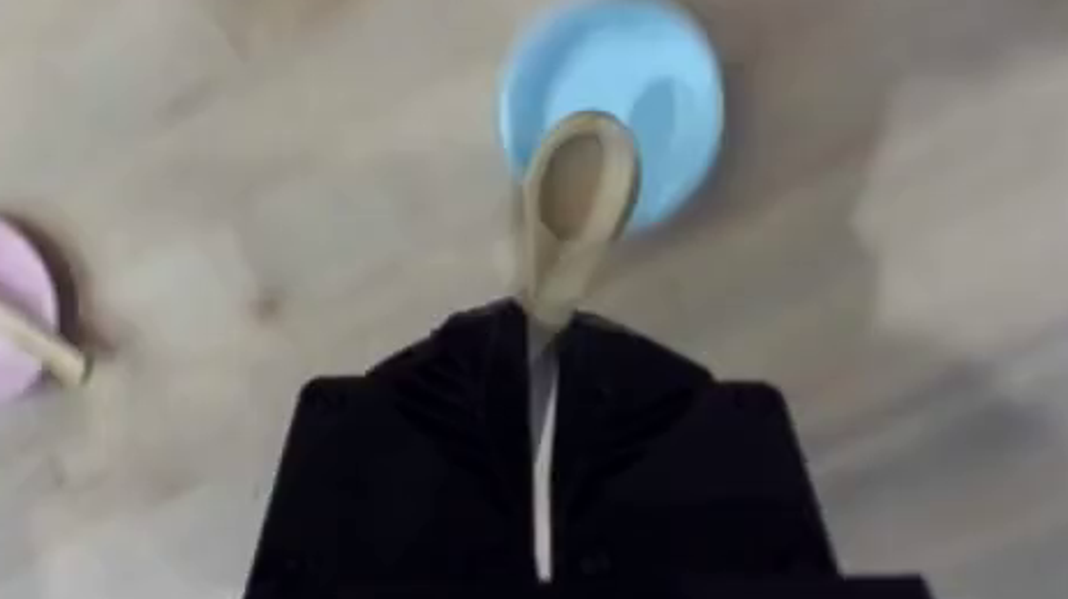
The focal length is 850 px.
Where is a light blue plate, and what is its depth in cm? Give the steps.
Position in the image: (618, 56)
Edges: (511, 51), (718, 144)
Span in the image = sqrt((718 - 511)^2 + (144 - 51)^2) = 227 px
Real span ≈ 8.0 cm
Depth = focal length * real span / span in the image = 850 * 8.0 / 227 = 30.0 cm
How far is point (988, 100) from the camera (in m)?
0.29
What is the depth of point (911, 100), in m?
0.29
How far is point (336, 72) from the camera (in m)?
0.33
